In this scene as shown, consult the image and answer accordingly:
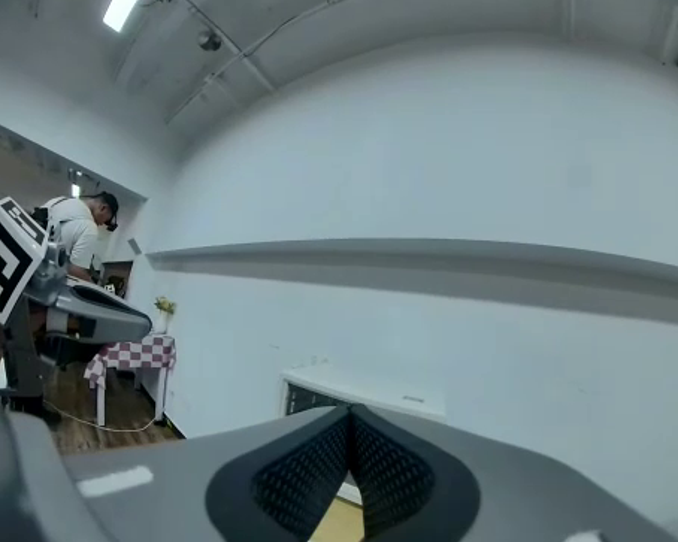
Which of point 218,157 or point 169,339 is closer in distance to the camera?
point 169,339

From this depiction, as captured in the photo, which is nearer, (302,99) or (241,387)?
(241,387)

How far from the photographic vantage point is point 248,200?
1.320 meters

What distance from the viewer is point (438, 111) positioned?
2.846 ft

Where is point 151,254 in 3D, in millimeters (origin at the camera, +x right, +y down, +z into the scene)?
(-2123, -236, 2191)

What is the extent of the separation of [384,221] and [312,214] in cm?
34.8

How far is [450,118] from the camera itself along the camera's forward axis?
82.4 cm

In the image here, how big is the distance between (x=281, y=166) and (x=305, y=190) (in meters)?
0.326

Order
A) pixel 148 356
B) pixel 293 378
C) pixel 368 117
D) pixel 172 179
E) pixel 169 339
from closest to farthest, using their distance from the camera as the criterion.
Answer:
pixel 293 378 → pixel 368 117 → pixel 148 356 → pixel 169 339 → pixel 172 179

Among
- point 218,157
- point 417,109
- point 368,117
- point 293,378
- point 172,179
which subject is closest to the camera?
point 293,378

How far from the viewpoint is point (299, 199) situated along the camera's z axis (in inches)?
42.70

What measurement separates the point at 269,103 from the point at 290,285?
168.2cm

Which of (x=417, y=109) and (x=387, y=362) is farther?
(x=417, y=109)

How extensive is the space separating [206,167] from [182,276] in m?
1.037

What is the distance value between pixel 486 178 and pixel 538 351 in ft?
2.042

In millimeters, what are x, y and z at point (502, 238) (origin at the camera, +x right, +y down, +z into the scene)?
(501, -113, 603)

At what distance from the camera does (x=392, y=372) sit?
78.4 centimetres

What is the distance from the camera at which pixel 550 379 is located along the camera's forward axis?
514 millimetres

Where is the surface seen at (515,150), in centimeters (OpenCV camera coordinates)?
(63.4, -46.4, 65.2)

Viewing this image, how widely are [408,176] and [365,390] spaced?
76.3 centimetres

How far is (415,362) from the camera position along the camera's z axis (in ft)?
2.479

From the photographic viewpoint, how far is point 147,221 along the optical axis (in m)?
2.405

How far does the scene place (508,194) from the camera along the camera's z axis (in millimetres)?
628
